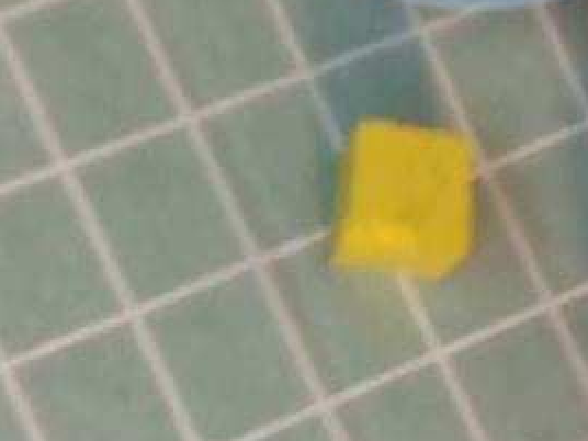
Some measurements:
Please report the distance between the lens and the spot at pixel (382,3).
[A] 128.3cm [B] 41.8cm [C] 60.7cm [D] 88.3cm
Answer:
B
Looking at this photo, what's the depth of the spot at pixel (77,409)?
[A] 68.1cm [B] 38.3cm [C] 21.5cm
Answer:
B
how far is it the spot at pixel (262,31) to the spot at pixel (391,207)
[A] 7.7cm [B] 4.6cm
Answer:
A
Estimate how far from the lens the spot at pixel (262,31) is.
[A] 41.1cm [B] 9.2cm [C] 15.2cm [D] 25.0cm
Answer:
A
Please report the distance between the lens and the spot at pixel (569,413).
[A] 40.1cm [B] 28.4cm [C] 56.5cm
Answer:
A
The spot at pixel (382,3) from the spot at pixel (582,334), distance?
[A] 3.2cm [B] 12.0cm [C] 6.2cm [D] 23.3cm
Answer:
B
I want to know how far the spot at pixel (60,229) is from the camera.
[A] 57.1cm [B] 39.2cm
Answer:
B
